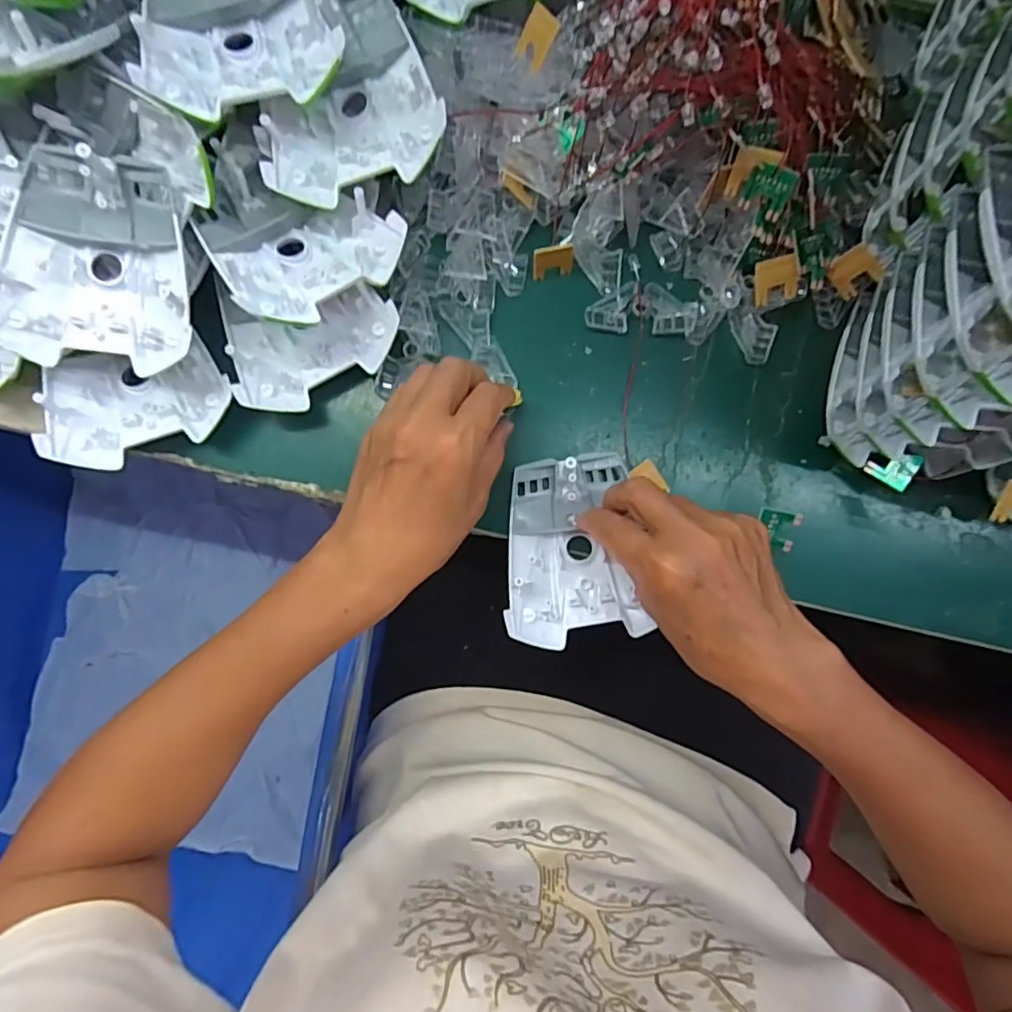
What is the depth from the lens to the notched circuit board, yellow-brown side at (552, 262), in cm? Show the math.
Edges: (532, 262), (573, 262)
Real size parallel to the image plane: about 2.6 cm
Size in pixels = 573 - 532 = 41 px
Focal length: about 570 px
Distance = focal length * real size / size in pixels = 570 * 2.6 / 41 = 36.1 cm
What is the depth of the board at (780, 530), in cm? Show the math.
Edges: (783, 511), (783, 552)
Real size parallel to the image plane: about 2.5 cm
Size in pixels = 552 - 511 = 41 px
Distance = focal length * real size / size in pixels = 570 * 2.5 / 41 = 34.8 cm
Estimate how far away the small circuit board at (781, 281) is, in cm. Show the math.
Edges: (796, 253), (756, 307)
Real size parallel to the image plane: about 4.0 cm
Size in pixels = sqrt((796 - 756)^2 + (307 - 253)^2) = 67 px
Distance = focal length * real size / size in pixels = 570 * 4.0 / 67 = 34.0 cm
